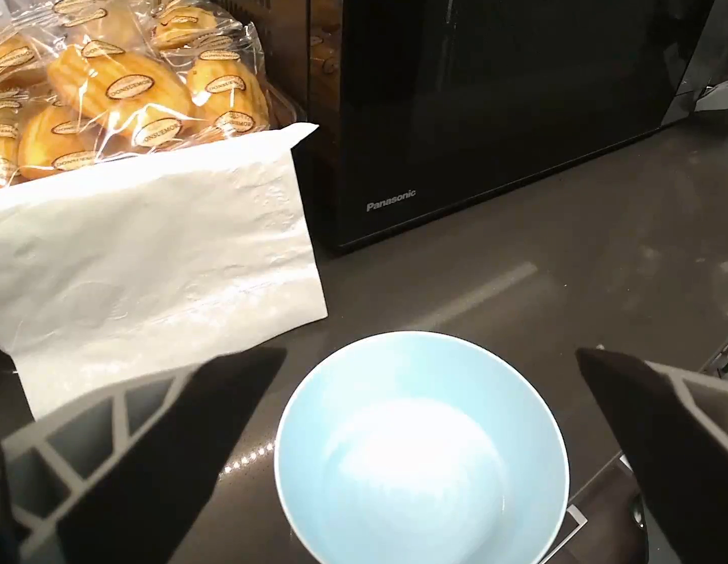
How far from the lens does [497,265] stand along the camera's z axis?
346 millimetres

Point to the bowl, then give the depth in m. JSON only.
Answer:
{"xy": [422, 468], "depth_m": 0.239}

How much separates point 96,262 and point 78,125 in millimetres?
76

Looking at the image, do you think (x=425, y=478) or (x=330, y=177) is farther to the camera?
(x=330, y=177)

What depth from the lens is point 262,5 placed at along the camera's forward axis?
0.29 metres

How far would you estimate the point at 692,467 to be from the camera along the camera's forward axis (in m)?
0.07

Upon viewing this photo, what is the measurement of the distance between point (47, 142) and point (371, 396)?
0.677 ft

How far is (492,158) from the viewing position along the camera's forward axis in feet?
1.19

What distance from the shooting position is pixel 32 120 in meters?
0.25

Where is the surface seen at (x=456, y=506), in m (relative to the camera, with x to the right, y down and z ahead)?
(0.041, 0.105, 0.227)

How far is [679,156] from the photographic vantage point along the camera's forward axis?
0.48 metres

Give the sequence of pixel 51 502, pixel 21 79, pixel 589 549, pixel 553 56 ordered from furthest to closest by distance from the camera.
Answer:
1. pixel 589 549
2. pixel 553 56
3. pixel 21 79
4. pixel 51 502

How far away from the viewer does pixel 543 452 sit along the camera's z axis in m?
0.21

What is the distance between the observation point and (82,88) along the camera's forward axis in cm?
23.9

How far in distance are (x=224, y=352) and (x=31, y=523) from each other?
0.710 ft

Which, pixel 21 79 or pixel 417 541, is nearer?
pixel 417 541

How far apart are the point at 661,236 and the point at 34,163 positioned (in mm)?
439

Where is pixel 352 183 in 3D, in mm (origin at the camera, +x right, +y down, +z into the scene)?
(-8, -59, 297)
